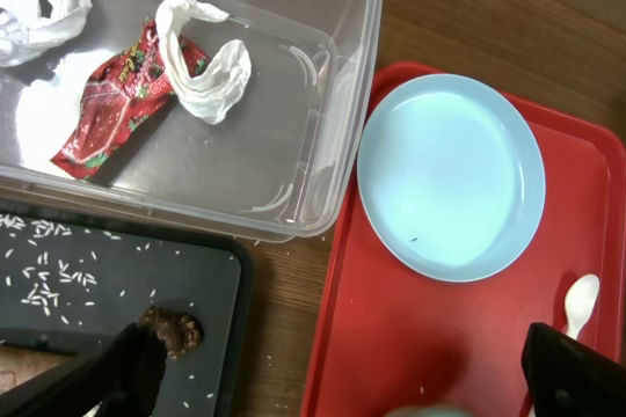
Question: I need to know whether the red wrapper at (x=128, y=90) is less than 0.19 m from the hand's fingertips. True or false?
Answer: false

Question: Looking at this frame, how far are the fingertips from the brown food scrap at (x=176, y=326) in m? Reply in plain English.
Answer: The gap is 0.21 m.

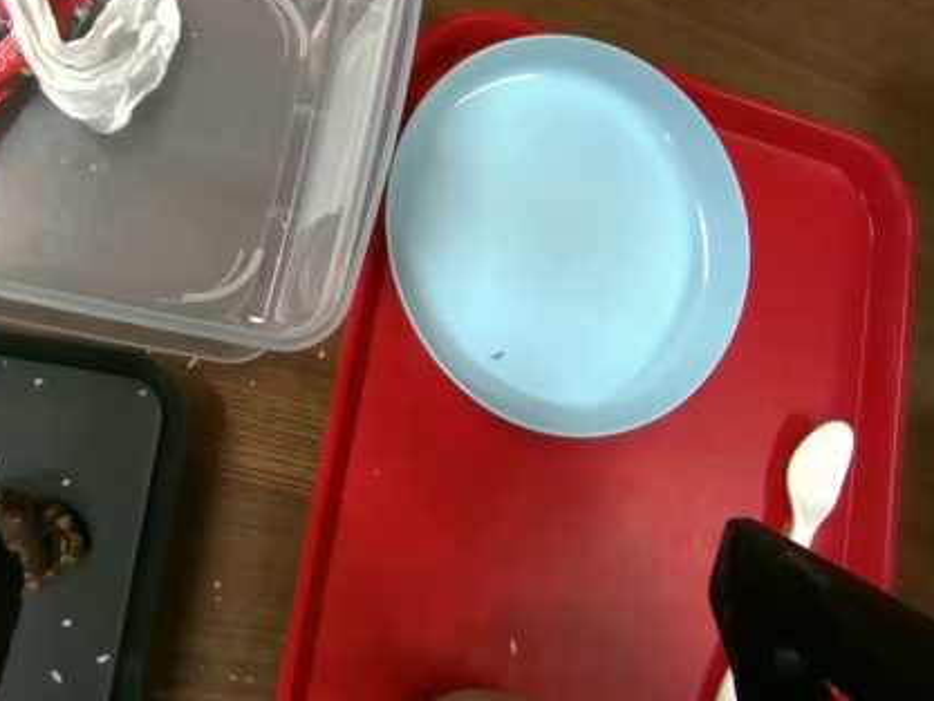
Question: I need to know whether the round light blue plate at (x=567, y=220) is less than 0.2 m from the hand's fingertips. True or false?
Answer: false

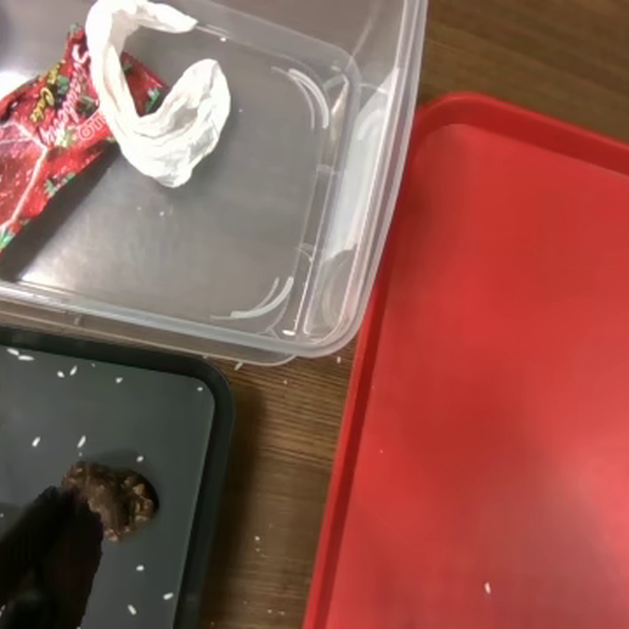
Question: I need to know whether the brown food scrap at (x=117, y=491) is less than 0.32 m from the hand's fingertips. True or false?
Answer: true

